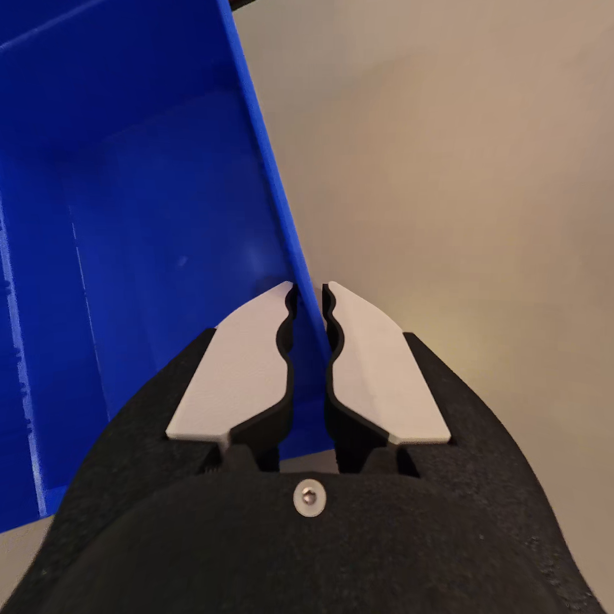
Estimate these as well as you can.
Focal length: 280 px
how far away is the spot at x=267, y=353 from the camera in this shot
0.086m.

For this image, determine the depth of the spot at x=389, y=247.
0.203m.

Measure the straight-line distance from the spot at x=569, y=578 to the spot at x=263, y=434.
0.060m.

